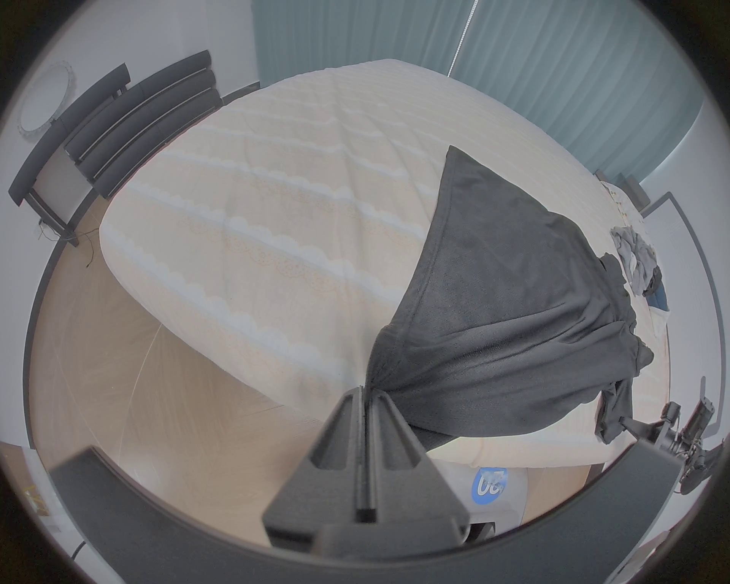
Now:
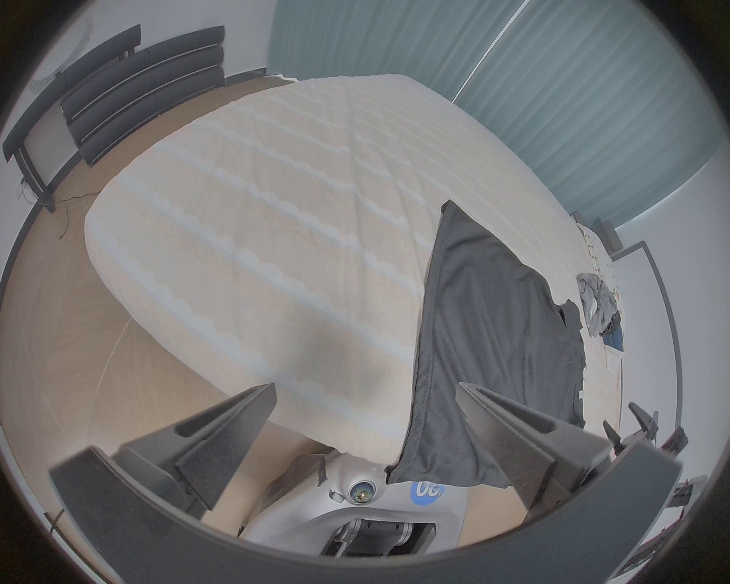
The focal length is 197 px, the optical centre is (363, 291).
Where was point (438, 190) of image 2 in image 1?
[439, 144]
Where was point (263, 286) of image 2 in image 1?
[252, 247]
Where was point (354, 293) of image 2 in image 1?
[350, 242]
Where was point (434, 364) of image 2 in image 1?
[457, 318]
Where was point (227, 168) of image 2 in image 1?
[220, 156]
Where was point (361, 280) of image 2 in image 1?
[357, 229]
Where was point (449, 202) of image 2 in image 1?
[451, 147]
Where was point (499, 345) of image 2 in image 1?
[536, 296]
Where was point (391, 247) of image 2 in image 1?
[389, 196]
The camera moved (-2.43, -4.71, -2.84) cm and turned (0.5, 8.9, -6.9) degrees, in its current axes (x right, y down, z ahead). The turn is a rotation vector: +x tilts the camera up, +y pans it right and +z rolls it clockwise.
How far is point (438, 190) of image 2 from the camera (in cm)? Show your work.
Same point in image 1: (439, 144)
Lens distortion: too large to triangulate
Estimated depth ≈ 31.9 cm
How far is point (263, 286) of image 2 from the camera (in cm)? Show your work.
Same point in image 1: (252, 247)
Lens distortion: too large to triangulate
Estimated depth ≈ 17.4 cm
